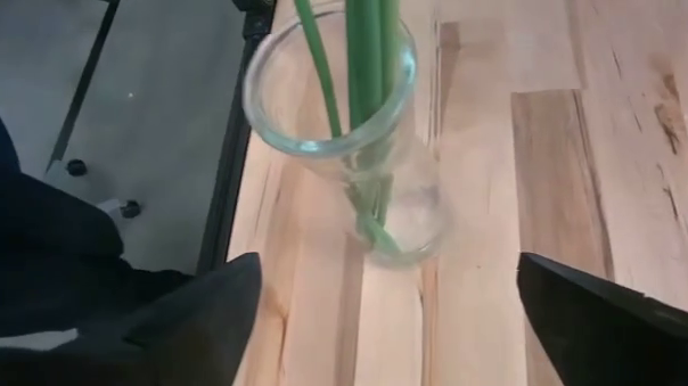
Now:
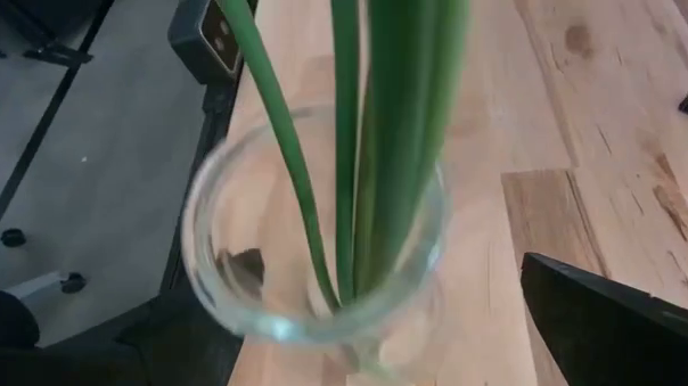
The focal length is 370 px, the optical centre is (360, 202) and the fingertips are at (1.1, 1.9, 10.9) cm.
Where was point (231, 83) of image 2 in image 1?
[268, 10]
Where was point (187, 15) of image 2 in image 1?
out of view
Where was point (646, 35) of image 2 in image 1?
out of view
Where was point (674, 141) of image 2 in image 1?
[687, 61]
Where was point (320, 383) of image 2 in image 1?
[343, 266]
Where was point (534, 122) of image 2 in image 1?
[550, 44]
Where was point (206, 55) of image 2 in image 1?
out of view
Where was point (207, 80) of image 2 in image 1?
[247, 7]
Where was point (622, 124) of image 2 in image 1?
[636, 45]
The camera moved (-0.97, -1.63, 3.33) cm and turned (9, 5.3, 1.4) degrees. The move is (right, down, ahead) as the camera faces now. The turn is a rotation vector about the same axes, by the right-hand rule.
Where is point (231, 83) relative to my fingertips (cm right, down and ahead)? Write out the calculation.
Same point in image 1: (268, 10)
Lens distortion: small
Without the rotation = (268, 10) rotated by (-9, -5.3, -1.4) degrees = (234, 77)
Parallax in y = 77 − 83 = -6 px, too small to triangulate
Depth ≈ 28.1 cm
Right of the camera = (x − centre x) × depth / focal length = (231 − 360) × 28.1 / 370 = -9.8 cm
Down from the camera = (y − centre y) × depth / focal length = (83 − 202) × 28.1 / 370 = -9.0 cm
Offset = (right, down, depth) − fingertips = (-9.8, -9.0, 28.1) − (1.1, 1.9, 10.9) = (-10.9, -10.9, 17.2) cm
Would the fingertips close on that exact spot? no
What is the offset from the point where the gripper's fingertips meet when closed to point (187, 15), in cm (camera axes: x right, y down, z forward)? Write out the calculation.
Same point in image 1: out of view, so can't triangulate
Depth ≈ 25.3 cm
Right of the camera ≈ -12.0 cm
Down from the camera ≈ -13.0 cm
Offset = (right, down, depth) − fingertips = (-12.0, -13.0, 25.3) − (1.1, 1.9, 10.9) = (-13.1, -14.9, 14.4) cm
Would the fingertips close on that exact spot? no
